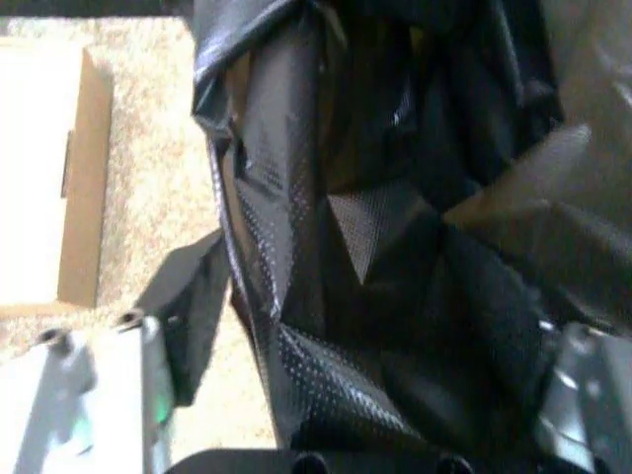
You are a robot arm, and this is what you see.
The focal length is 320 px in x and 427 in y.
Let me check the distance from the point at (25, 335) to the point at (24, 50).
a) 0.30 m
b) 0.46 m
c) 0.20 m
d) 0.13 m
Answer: c
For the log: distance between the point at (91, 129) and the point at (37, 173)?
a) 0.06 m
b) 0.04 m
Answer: a
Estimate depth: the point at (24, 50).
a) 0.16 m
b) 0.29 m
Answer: b
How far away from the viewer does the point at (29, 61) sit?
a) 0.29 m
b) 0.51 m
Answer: a
